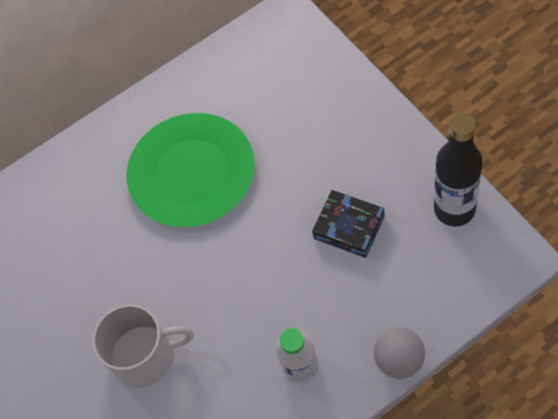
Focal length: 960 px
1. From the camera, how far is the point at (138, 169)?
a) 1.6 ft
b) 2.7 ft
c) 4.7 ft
c)
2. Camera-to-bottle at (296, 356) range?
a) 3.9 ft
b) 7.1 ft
a)
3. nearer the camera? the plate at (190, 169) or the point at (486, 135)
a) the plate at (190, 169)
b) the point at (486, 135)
a)
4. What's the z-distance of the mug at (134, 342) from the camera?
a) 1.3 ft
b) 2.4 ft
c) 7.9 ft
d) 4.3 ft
d)
